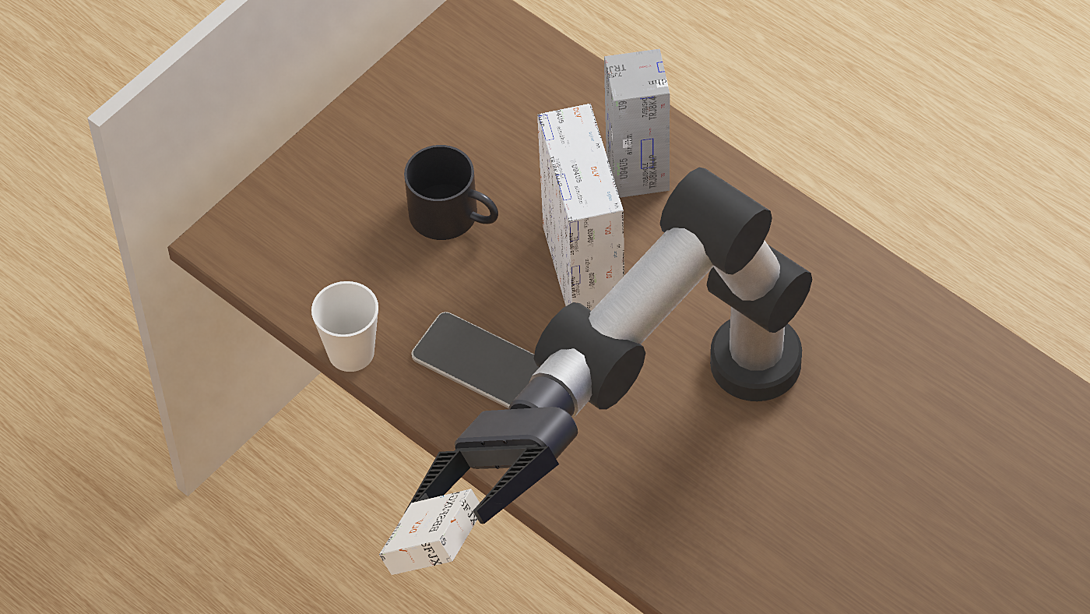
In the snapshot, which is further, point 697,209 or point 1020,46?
point 1020,46

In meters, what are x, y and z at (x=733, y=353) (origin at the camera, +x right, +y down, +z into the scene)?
(0.217, 0.054, 3.679)

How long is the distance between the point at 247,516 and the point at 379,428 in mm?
225

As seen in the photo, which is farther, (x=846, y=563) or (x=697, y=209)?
(x=846, y=563)

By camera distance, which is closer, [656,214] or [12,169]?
[656,214]

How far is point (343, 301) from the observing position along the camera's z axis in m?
3.718

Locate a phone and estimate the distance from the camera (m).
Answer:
(475,358), 3.731 m

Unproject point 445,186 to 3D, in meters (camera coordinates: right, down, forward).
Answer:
(-0.121, -0.147, 3.878)

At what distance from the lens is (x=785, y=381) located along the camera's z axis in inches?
144.75

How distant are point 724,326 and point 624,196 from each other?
9.63 inches

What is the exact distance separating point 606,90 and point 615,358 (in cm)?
54.2

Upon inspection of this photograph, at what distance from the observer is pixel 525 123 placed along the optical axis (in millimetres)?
3934

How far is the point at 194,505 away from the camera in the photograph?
173.23 inches

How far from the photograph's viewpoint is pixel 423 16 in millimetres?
4175

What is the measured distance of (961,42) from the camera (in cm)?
481.7

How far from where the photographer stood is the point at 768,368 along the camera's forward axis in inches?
144.88

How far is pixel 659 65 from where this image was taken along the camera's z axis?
3734 mm

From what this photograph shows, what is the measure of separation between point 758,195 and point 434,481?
0.750m
